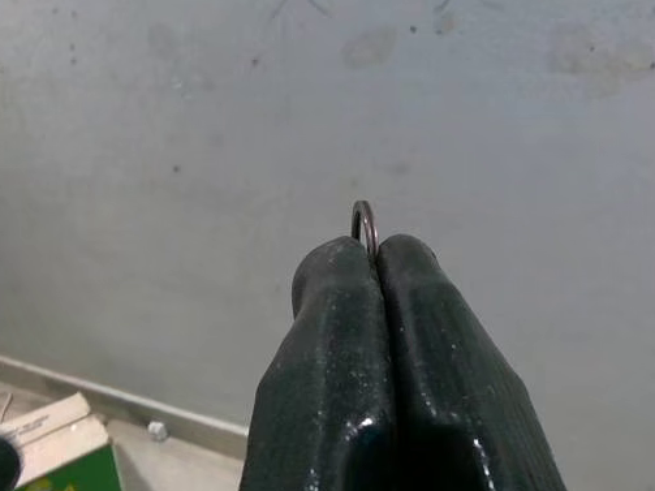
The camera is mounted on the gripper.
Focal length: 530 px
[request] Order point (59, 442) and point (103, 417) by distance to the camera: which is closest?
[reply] The closer one is point (59, 442).
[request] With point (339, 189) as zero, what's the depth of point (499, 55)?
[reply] Depth difference is -16.1 centimetres.
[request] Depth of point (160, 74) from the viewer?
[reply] Maybe 85.6 centimetres.
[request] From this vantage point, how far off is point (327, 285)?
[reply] The depth is 7.4 centimetres.
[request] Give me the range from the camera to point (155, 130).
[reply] 89.6 centimetres from the camera.
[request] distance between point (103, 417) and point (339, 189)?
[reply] About 85.4 centimetres.
